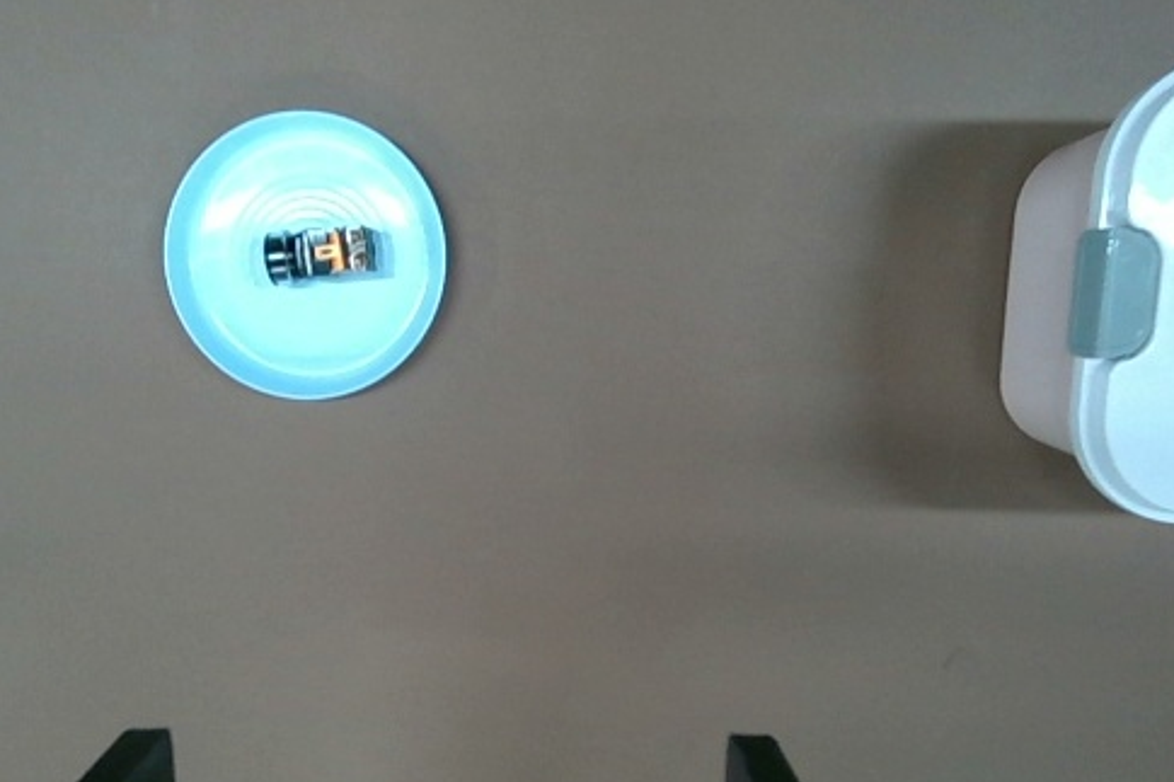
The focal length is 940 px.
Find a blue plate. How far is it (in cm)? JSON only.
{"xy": [294, 168], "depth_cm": 61.4}
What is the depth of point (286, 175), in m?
0.61
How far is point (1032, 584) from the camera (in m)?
0.65
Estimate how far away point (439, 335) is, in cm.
63.4
